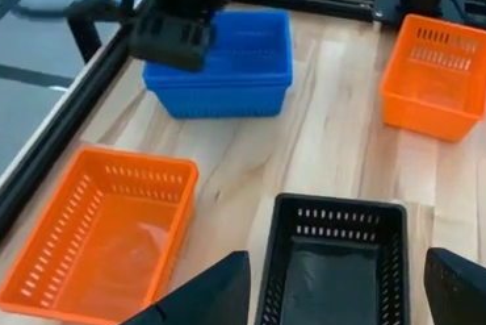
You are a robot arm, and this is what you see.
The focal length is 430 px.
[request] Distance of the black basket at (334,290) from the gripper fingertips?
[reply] The fingertips are 27.7cm from the black basket at (334,290).
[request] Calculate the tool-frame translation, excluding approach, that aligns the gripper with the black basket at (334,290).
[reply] Aligning the claw with the black basket at (334,290) in the gripper's frame takes 2.1cm right and 15.3cm down.
